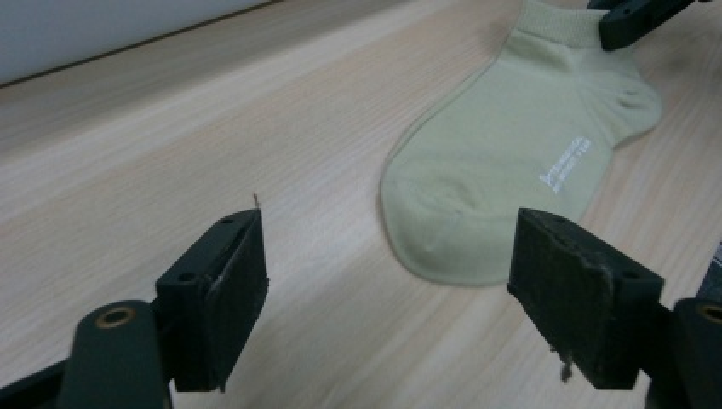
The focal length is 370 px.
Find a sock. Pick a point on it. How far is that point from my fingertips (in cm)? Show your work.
Where the fingertips would meet: at (392, 229), depth: about 11.4 cm
Sock: at (504, 150), depth: about 17.9 cm
Forward = object depth - fingertip depth = 17.9 - 11.4 = 6.5 cm
Right of the fingertips: about 6.0 cm
Down from the fingertips: about -3.4 cm
Total distance = sqrt(forward^2 + right^2 + down^2) = sqrt(6.5^2 + 6.0^2 + (-3.4)^2) = 9.5 cm
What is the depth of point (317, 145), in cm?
15.8
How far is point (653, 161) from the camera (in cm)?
19.6
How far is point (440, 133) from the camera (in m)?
0.18
